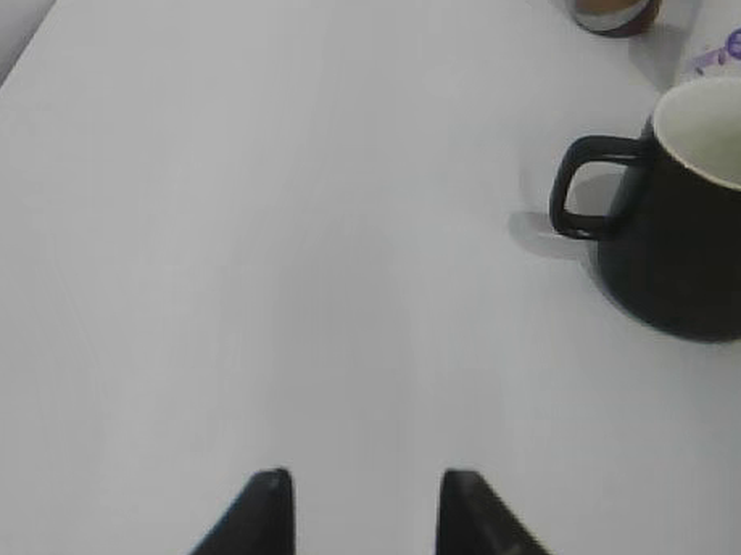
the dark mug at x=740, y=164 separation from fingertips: 33.1 cm.
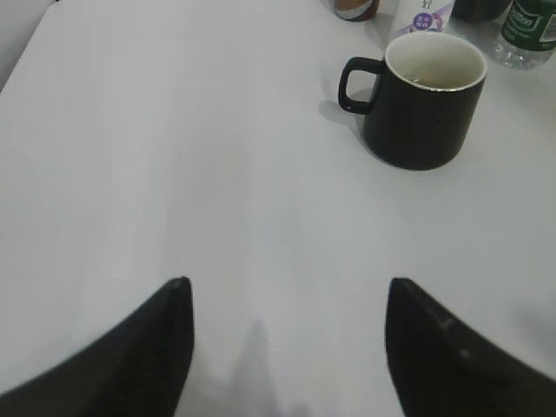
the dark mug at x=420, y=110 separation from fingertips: 24.6 cm.
